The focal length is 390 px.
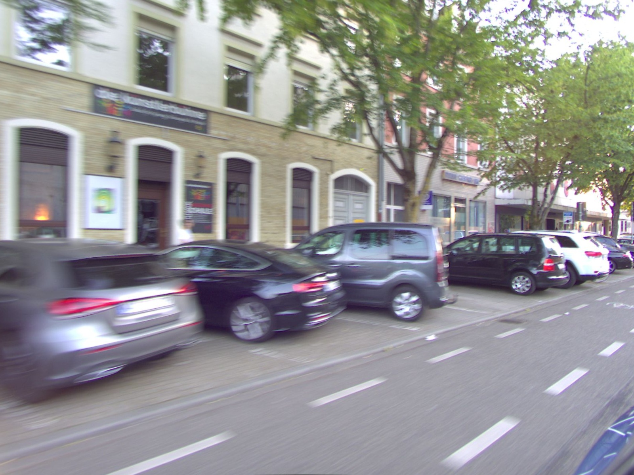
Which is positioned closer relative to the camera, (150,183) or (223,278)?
(223,278)

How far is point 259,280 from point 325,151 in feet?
30.1

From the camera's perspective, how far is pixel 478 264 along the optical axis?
11788 mm

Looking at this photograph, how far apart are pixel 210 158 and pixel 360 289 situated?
19.8ft

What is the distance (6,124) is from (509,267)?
1261 centimetres

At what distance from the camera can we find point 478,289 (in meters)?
11.3

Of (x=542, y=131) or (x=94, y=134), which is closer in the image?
(x=94, y=134)

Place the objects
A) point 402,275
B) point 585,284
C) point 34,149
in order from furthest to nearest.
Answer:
point 585,284 > point 34,149 > point 402,275

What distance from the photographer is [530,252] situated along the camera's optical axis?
10910 mm

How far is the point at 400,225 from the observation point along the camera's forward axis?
24.3 feet

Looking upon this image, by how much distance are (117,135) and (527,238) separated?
1082 cm

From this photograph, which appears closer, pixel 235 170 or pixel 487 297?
pixel 487 297

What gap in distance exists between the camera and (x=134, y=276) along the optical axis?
12.7 ft

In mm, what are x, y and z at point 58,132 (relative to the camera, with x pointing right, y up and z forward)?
(-5797, 2265, 8626)

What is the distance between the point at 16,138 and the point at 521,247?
41.2 ft

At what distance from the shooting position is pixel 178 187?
410 inches

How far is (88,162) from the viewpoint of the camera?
8.91 m

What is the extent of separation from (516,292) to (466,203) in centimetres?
1075

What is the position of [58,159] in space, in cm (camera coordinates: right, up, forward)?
(-583, 170, 867)

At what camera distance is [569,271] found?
11287 mm

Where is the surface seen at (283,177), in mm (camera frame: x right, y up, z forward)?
(-1100, 1900, 12749)

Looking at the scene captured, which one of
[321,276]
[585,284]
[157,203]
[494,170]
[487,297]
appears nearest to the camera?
[321,276]

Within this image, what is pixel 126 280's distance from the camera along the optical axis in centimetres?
381
